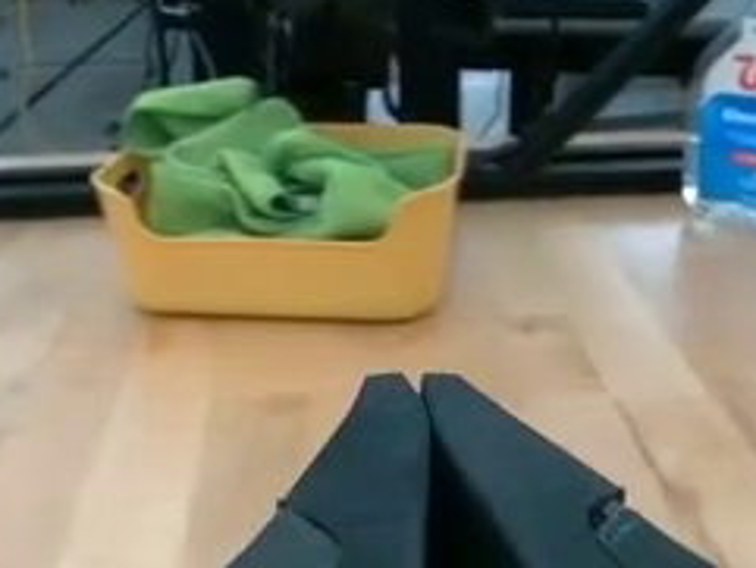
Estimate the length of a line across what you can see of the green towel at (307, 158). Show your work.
Real size ≈ 18.6 cm
Edge pixels: (145, 158), (453, 158)
Apparent size = 453 - 145 = 308 px
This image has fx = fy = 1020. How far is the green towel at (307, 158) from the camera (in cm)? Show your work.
Distance = focal length × real size / apparent size = 1020 × 18.6 / 308 = 61.6 cm
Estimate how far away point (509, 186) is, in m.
0.777
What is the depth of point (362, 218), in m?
0.550
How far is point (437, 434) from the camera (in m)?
0.089
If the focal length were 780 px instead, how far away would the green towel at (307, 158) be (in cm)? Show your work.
Distance = focal length × real size / apparent size = 780 × 18.6 / 308 = 47.1 cm
